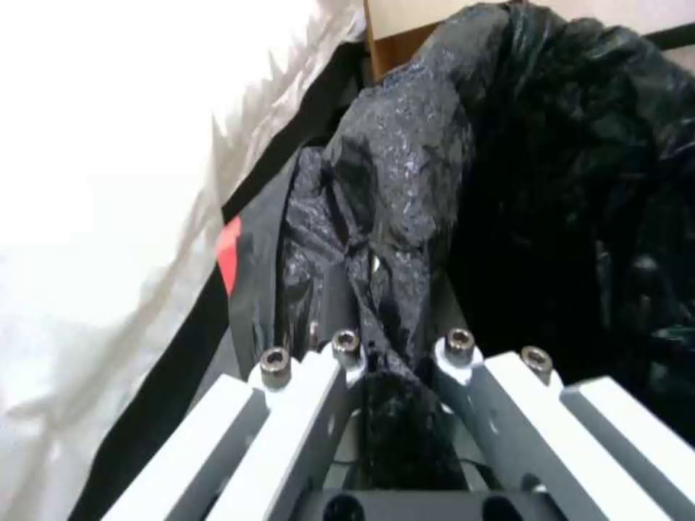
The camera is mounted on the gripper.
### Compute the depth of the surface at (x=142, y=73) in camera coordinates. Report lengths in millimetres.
about 298 millimetres

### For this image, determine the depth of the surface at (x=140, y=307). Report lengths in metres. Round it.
about 0.29 metres

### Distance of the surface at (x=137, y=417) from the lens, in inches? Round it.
about 13 inches

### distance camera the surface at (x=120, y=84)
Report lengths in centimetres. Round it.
about 28 centimetres

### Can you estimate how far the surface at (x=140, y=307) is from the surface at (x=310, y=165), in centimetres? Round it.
about 23 centimetres

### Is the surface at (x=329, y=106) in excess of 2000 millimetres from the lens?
no

